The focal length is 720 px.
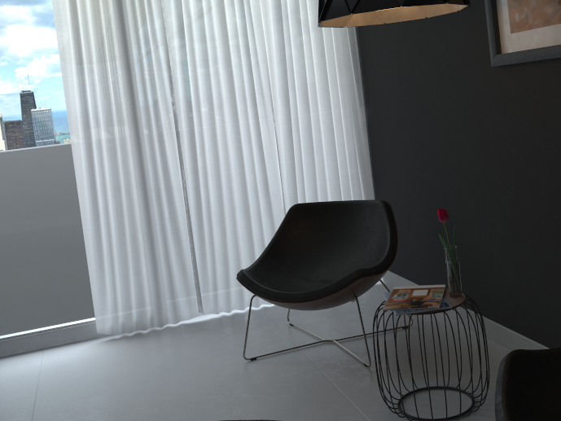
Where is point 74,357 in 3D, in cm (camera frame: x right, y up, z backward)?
(-114, -81, -417)

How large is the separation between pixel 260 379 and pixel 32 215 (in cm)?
178

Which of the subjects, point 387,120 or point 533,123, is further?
point 387,120

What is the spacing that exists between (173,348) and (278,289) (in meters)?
0.75

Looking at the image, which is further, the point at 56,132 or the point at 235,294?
the point at 235,294

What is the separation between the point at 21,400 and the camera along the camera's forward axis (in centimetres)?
365

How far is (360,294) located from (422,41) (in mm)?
1379

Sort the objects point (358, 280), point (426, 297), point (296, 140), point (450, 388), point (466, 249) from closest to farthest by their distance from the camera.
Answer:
point (426, 297), point (450, 388), point (358, 280), point (466, 249), point (296, 140)

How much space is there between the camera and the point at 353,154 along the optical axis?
4668 millimetres

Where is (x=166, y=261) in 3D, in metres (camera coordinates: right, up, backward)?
(-0.69, -0.30, -4.45)

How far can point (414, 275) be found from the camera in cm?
436

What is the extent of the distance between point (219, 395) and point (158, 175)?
5.05 feet

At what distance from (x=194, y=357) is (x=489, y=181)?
1789 mm

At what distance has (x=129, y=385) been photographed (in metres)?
3.64

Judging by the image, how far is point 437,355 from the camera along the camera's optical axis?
3474 mm

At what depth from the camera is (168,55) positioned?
431 cm

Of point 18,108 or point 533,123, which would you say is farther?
point 18,108

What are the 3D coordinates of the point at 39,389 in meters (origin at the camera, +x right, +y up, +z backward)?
(-1.19, -0.88, -3.76)

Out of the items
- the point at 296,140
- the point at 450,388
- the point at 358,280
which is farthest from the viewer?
the point at 296,140

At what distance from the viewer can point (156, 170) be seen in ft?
14.4

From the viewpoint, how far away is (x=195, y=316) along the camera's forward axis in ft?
14.9

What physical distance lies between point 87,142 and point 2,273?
917mm

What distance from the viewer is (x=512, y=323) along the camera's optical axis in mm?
3370
